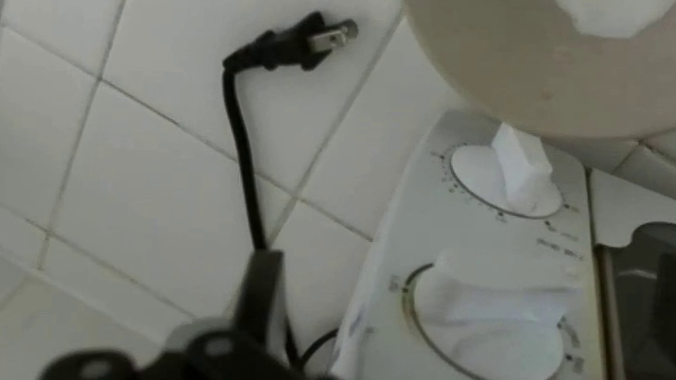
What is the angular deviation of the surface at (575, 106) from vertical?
Roughly 24 degrees

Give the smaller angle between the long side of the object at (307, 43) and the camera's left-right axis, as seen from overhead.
Roughly 24 degrees

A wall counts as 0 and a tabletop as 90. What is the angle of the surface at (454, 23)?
Roughly 29 degrees

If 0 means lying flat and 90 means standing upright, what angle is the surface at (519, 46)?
Roughly 59 degrees

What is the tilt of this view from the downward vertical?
Roughly 33 degrees

